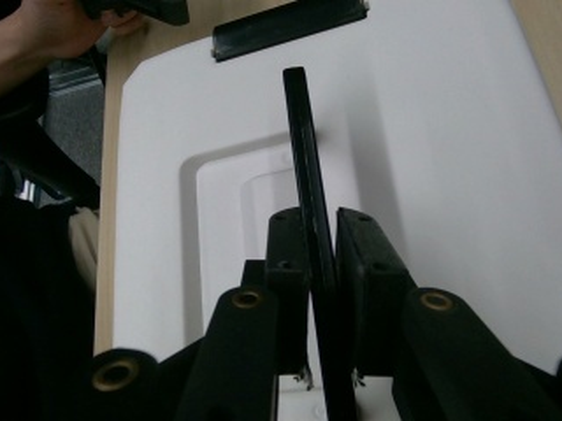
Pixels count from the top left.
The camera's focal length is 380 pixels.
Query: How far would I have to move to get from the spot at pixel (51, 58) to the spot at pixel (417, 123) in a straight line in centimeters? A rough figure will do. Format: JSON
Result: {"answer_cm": 38}
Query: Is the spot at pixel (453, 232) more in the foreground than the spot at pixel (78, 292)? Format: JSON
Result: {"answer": true}
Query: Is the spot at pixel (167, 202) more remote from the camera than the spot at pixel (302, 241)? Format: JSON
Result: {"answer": true}
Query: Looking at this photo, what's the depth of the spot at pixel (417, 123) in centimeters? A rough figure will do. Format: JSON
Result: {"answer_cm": 14}
